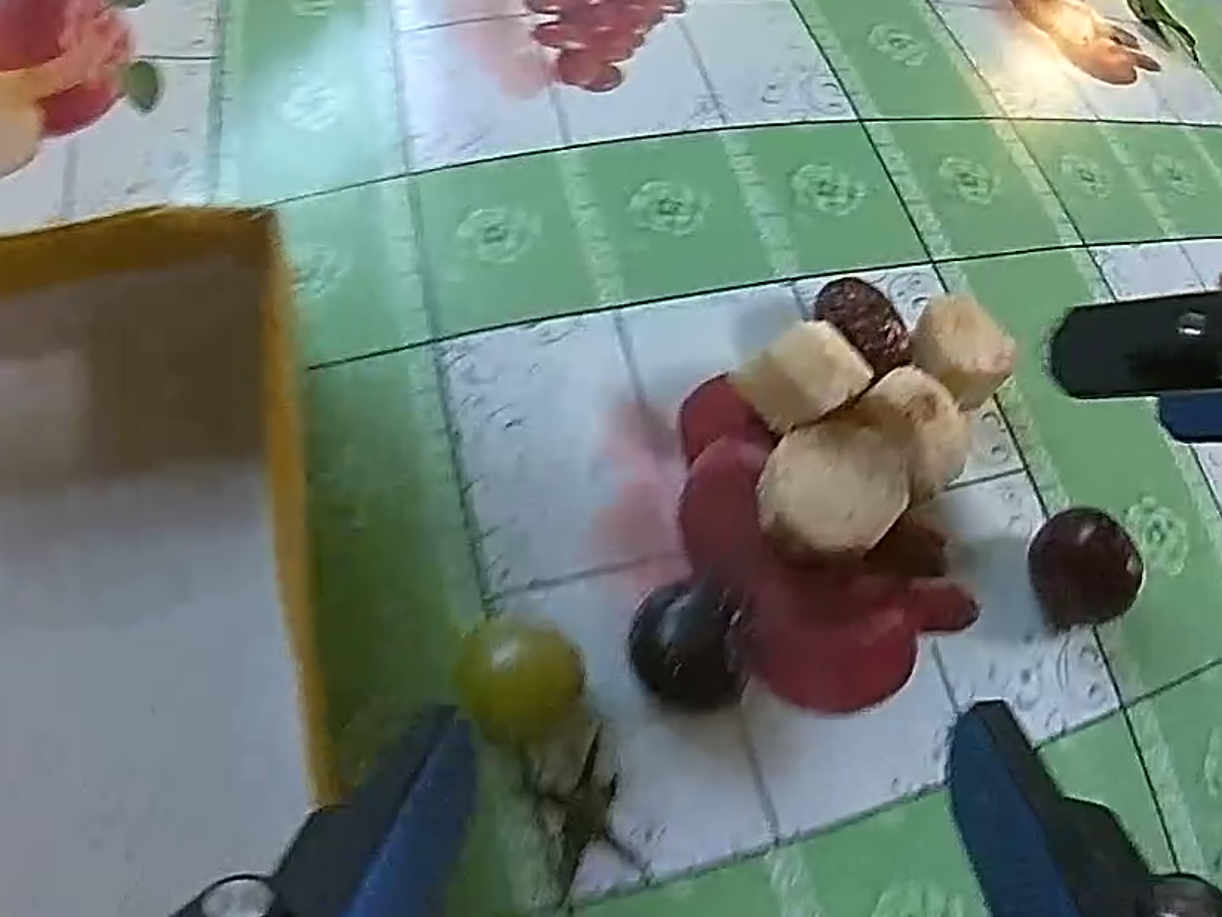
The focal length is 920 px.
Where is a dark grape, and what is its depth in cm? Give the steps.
Position in the image: (690, 646)
Opposite edges: (675, 582), (692, 713)
Size in the image = sqrt((692 - 675)**2 + (713 - 582)**2) = 132 px
Physical size ~ 2.7 cm
Distance from the camera = focal length * physical size / size in the image = 920 * 2.7 / 132 = 18.8 cm
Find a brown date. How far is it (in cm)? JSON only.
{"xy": [863, 319], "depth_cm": 22.4}
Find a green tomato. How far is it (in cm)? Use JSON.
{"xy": [519, 678], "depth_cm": 17.0}
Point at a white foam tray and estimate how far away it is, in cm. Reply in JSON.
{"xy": [282, 460], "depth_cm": 15.6}
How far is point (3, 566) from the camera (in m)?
0.17
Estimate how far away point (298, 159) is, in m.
0.23
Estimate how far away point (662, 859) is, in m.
0.18
